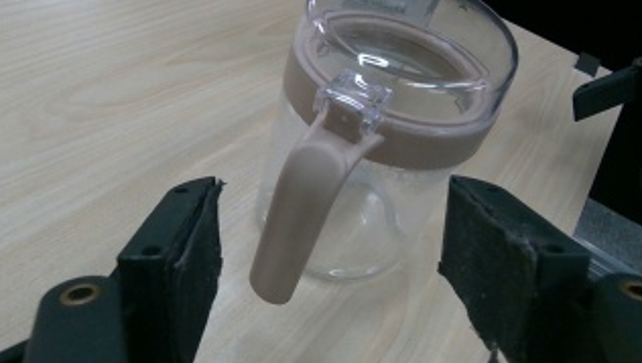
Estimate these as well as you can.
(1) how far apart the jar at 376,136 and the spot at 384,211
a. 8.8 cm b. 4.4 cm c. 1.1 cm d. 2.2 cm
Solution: b. 4.4 cm
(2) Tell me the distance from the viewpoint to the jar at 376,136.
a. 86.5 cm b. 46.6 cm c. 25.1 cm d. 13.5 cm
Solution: d. 13.5 cm
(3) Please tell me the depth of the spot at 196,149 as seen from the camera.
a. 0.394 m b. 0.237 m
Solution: b. 0.237 m
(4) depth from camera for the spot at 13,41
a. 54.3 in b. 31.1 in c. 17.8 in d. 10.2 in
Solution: d. 10.2 in
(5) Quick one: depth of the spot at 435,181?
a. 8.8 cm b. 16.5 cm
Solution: b. 16.5 cm
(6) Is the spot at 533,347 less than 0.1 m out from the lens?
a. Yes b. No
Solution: a. Yes
